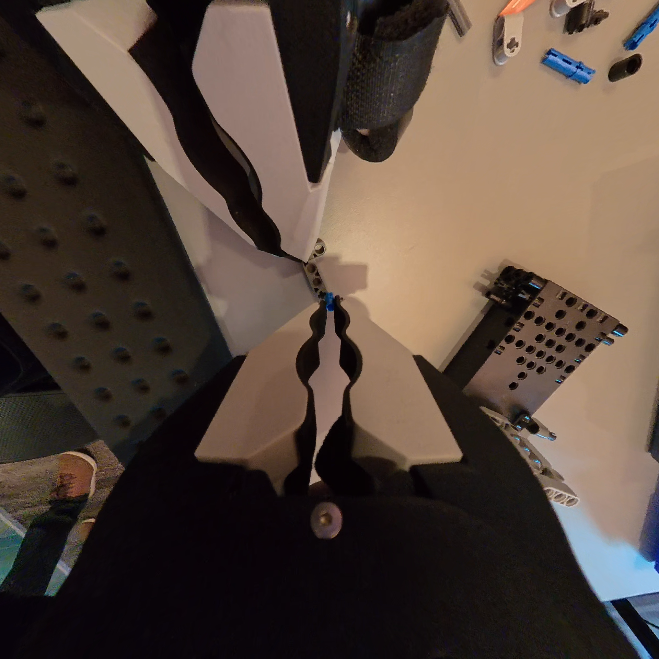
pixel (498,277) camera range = 6.6 in
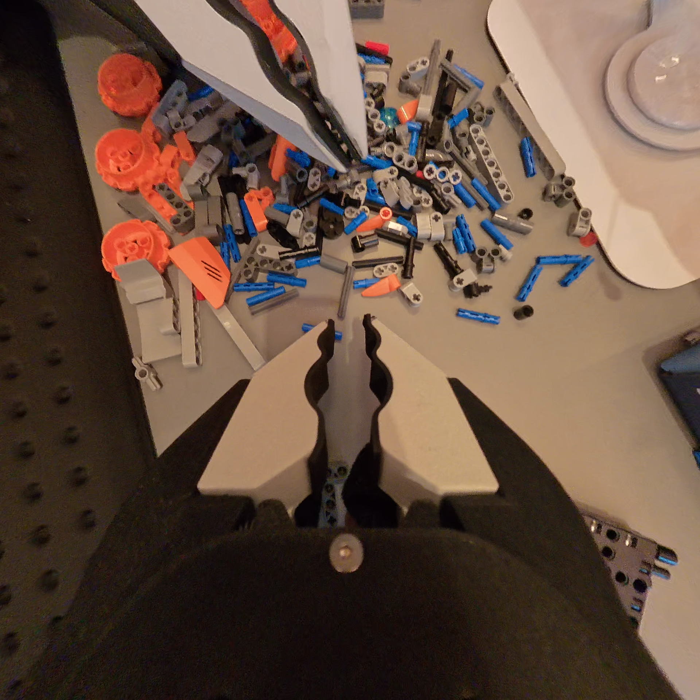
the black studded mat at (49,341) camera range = 6.3 in
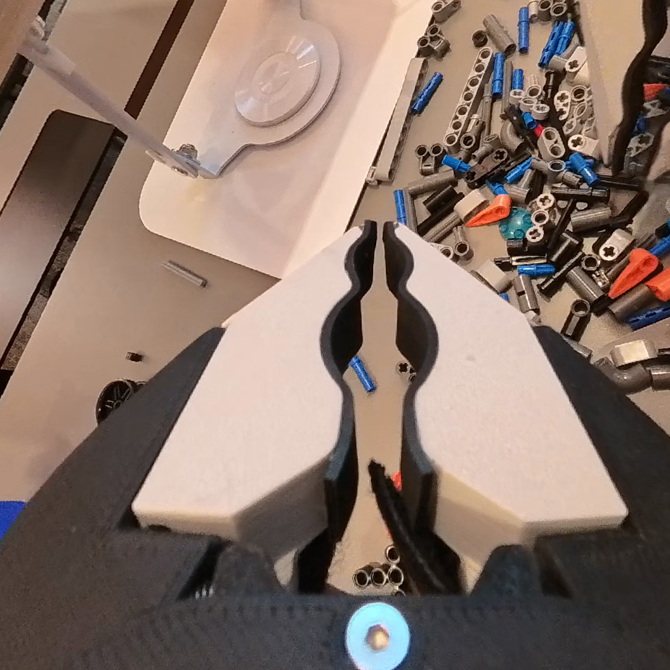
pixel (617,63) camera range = 5.7 in
